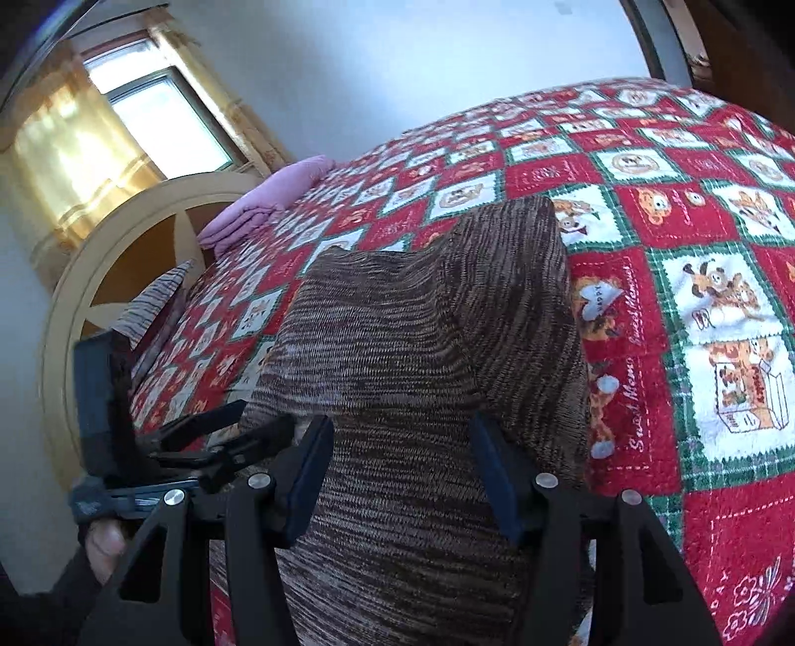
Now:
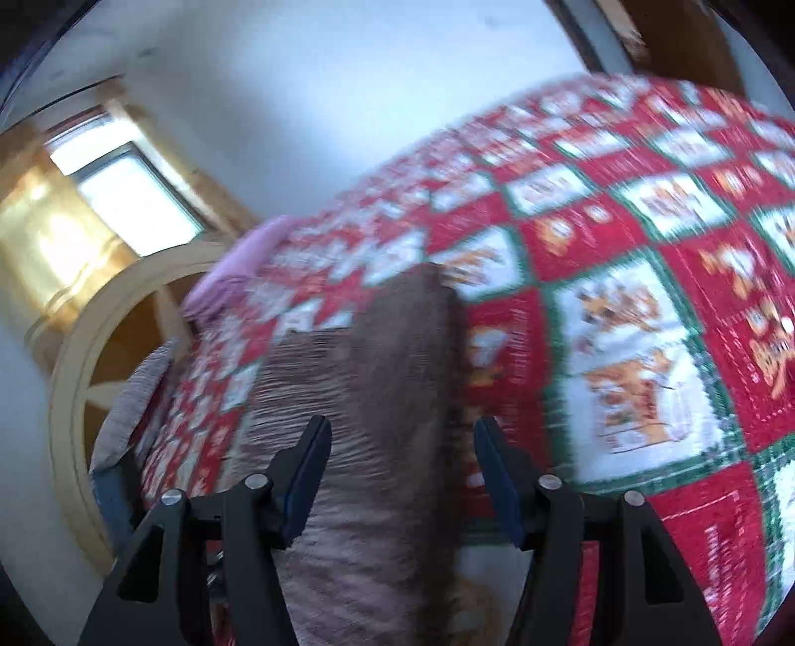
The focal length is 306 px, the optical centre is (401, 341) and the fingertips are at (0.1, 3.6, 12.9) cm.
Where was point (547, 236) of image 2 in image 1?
[645, 205]
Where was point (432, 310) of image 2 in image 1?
[548, 241]
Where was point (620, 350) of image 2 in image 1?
[730, 329]
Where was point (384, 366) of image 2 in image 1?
[487, 296]
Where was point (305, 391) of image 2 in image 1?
[364, 316]
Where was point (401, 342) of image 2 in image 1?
[509, 270]
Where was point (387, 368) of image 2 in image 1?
[491, 298]
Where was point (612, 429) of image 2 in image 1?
[731, 407]
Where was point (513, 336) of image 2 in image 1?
[624, 292]
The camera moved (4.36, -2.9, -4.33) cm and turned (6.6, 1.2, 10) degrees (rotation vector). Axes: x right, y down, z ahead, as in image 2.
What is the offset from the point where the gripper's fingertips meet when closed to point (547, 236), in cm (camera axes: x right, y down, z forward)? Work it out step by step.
Match in image 1: (645, 205)
Lens distortion: too large to triangulate
Estimated depth ≈ 21.9 cm
Right of the camera ≈ 12.0 cm
Down from the camera ≈ -8.6 cm
From the fingertips = (right, down, depth) - fingertips = (12.0, -8.6, 21.9) - (0.1, 3.6, 12.9) = (11.9, -12.2, 9.0) cm
Would the fingertips close on that exact spot? no
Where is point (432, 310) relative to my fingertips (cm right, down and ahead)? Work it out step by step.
Match in image 1: (548, 241)
Lens distortion: too large to triangulate
Estimated depth ≈ 19.1 cm
Right of the camera = (x - centre x) * depth / focal length = (432 - 401) * 19.1 / 306 = 1.9 cm
Down from the camera = (y - centre y) * depth / focal length = (310 - 341) * 19.1 / 306 = -1.9 cm
From the fingertips = (right, down, depth) - fingertips = (1.9, -1.9, 19.1) - (0.1, 3.6, 12.9) = (1.8, -5.5, 6.2) cm
Would the fingertips close on that exact spot? no
